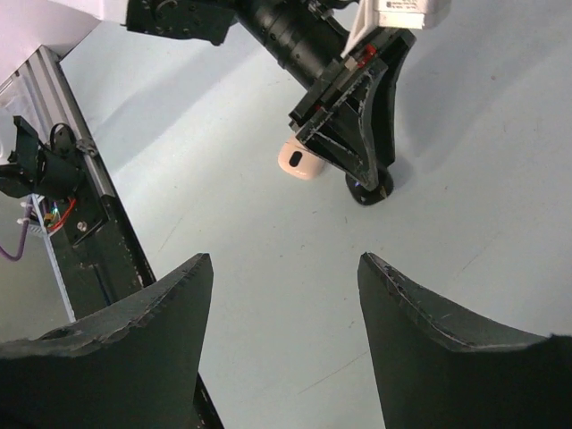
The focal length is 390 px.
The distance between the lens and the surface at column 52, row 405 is 0.052 metres.
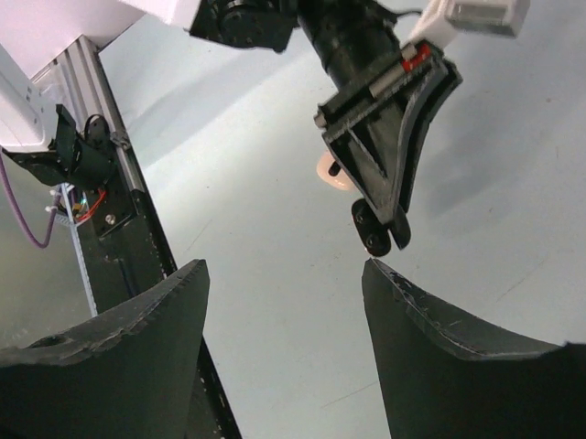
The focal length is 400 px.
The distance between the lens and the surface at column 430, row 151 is 0.428 metres.
